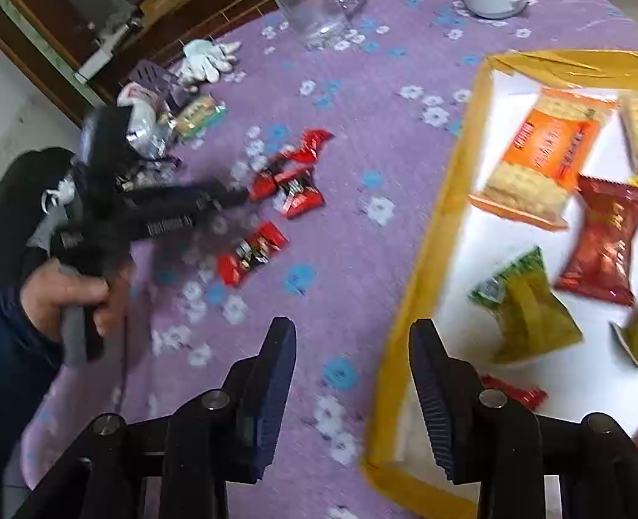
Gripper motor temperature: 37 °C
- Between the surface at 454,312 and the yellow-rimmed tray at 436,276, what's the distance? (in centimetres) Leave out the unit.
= 2.6
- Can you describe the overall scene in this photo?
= Black gripper jaws reach over a table with a purple floral covering, where several small red-wrapped items lie loose. On the right, a white surface with a yellow border holds packaged snacks in orange, red and green wrappers. On the left, a person's hand holds a black gripper-like device.
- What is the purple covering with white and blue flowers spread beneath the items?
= A tablecloth
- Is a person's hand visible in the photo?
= Yes, on the left side.
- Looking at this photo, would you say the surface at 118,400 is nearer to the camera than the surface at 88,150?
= No
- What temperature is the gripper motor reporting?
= The gripper motor is reporting 37 °C.
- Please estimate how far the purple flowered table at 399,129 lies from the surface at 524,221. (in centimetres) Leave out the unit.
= 15.4
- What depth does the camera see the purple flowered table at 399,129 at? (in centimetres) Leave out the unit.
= 32.5
